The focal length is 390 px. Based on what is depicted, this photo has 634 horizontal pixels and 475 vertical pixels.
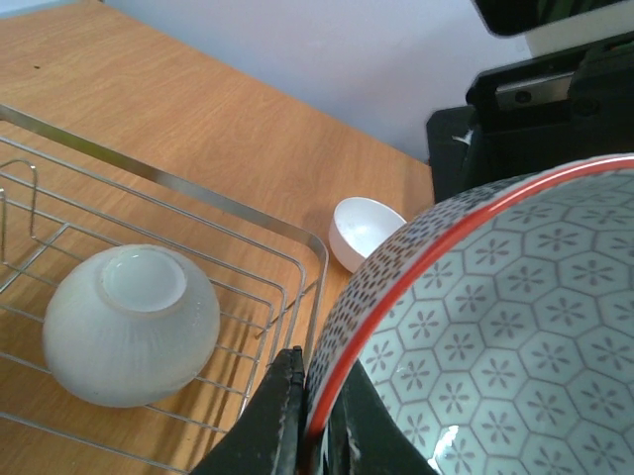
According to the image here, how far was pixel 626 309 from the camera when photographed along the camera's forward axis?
0.353ft

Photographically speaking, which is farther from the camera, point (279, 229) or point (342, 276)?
point (342, 276)

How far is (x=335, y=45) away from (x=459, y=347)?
67.2 cm

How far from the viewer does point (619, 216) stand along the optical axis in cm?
9.3

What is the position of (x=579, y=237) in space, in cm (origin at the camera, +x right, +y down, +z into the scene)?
(7.1, 0.1, 10.3)

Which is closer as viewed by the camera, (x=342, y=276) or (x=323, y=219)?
(x=342, y=276)

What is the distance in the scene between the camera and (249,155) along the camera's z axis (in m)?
0.547

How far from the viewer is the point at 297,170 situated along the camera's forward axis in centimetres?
56.9

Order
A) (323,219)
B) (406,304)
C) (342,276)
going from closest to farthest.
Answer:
(406,304)
(342,276)
(323,219)

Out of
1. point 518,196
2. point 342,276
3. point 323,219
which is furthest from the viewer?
point 323,219

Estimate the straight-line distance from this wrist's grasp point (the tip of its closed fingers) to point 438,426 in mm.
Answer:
56

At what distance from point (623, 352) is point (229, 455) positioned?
121 mm

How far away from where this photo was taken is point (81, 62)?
1.789ft

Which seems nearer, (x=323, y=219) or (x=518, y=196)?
(x=518, y=196)

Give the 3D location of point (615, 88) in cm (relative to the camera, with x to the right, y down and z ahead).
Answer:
(9.1, -4.4, 11.6)

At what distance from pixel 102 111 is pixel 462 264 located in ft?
1.697

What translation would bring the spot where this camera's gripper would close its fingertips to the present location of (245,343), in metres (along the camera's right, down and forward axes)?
(-0.062, 0.064, 0.253)

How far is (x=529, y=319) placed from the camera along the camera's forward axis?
12.4 centimetres

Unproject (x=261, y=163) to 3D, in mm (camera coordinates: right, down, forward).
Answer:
(-74, -100, 546)

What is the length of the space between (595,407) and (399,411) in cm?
6.2

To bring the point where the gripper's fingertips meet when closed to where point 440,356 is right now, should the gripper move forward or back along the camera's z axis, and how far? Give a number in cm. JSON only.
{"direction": "forward", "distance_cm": 2.9}

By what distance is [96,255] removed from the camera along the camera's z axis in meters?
0.267

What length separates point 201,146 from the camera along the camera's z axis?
0.520 meters

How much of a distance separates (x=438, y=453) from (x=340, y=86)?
2.285 ft

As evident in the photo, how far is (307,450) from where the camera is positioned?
0.069 m

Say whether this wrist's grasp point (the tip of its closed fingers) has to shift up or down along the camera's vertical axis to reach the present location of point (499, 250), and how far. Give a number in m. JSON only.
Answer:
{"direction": "up", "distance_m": 0.029}

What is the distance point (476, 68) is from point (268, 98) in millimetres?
367
